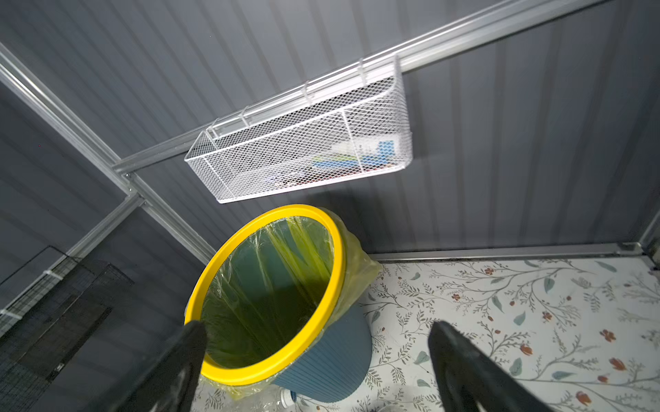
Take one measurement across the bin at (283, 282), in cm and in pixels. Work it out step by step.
Real size: about 26.1 cm
Edge pixels: (272, 382), (293, 205)
Size in the image = sqrt((293 - 272)^2 + (382 - 205)^2) = 178 px
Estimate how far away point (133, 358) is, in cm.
68.7
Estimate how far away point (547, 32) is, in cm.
29.1
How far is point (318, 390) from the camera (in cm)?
39.1
